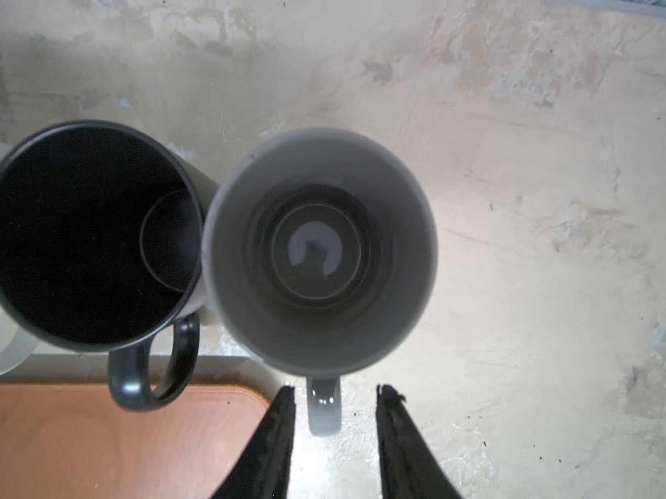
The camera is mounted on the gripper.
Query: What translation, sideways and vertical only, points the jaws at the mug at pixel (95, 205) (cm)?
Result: 11.8 cm left, 4.2 cm up
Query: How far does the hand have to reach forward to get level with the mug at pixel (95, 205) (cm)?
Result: roughly 7.3 cm
